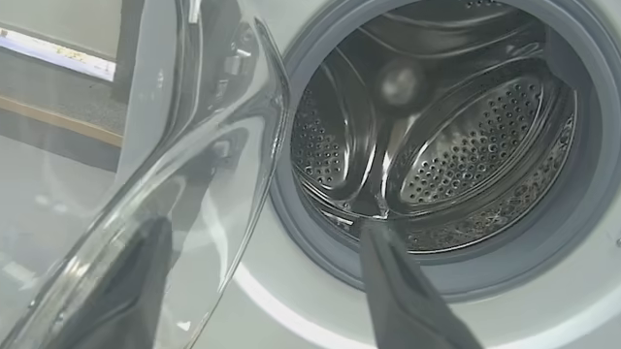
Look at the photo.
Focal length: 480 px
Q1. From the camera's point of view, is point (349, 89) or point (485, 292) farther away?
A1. Point (349, 89).

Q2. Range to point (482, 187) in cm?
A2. 82.9 cm.

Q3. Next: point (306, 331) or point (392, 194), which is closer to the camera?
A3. Point (306, 331).

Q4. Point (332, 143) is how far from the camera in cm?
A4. 85.2 cm.

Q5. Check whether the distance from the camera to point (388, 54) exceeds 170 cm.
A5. No.

